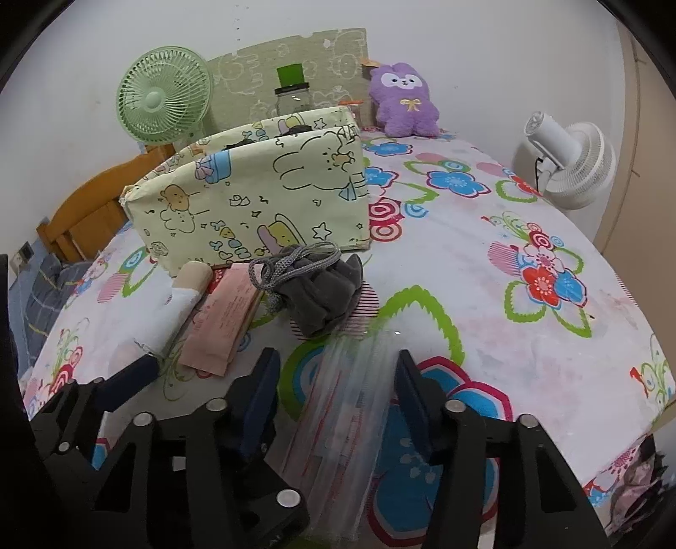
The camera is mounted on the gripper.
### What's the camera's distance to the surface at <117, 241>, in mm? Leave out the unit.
336

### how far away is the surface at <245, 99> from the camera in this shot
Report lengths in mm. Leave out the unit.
496

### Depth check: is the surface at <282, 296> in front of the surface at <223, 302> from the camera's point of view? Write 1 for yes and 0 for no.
1

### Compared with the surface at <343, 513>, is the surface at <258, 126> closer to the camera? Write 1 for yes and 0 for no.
0

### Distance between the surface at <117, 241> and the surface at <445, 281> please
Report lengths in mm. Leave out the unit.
499

